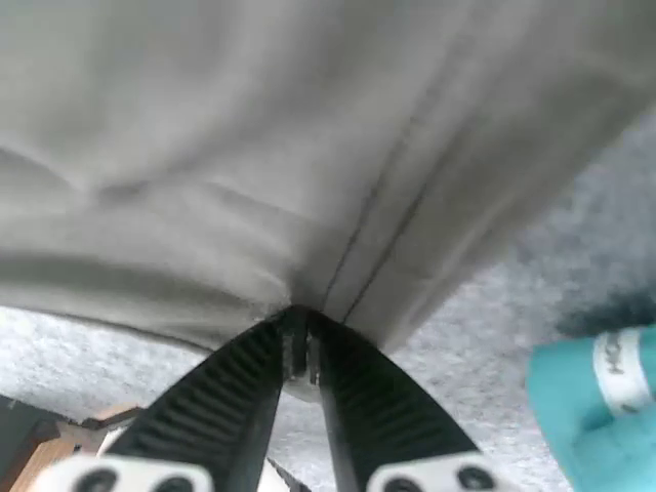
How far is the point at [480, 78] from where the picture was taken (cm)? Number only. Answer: 9.1
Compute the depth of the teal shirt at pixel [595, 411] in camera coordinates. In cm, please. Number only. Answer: 11.3
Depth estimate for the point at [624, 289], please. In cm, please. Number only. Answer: 12.5
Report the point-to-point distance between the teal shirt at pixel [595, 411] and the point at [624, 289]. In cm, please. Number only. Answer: 3.4
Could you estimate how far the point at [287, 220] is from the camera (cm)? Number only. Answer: 12.6
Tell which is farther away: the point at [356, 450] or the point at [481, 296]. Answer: point at [481, 296]
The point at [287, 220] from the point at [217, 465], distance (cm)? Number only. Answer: 6.5
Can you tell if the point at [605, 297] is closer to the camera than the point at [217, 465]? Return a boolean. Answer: false
